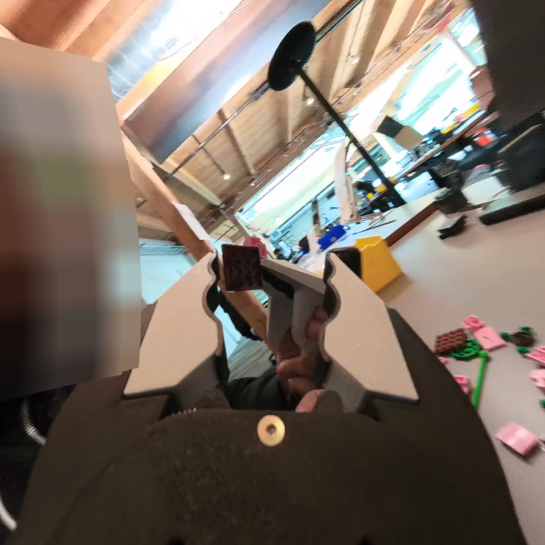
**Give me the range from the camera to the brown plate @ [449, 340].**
25.9 cm

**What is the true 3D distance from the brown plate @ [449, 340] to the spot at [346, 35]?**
569.8 cm

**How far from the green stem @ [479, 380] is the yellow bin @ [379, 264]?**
33.7 cm

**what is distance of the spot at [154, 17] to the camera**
154.8 cm

